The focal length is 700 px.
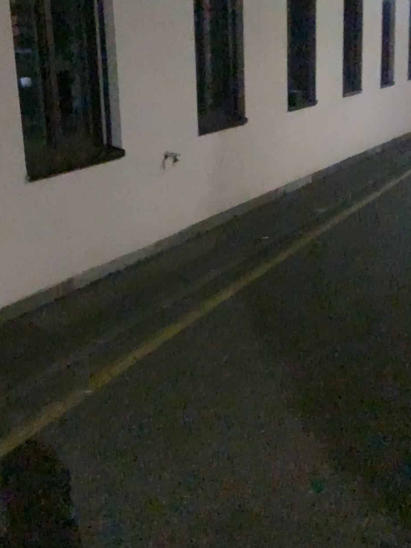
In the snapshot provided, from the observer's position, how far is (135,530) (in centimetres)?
251

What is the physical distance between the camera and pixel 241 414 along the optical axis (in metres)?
3.30

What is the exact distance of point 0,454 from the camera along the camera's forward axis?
3017mm

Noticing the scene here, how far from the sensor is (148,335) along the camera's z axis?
4308mm

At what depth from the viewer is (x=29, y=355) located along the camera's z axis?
3.97m

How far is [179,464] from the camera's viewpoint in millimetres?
2909

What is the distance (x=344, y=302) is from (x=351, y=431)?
1.71m

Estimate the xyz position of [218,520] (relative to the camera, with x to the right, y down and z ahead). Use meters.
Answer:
(0.04, 0.86, 2.54)

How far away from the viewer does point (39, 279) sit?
4.71 metres

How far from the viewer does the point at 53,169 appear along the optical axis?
4786mm

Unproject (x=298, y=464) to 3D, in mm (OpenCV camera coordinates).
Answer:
(363, 748, 2880)

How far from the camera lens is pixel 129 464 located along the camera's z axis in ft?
9.58

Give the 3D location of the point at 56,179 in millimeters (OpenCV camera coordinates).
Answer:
(-1024, -645, 4759)
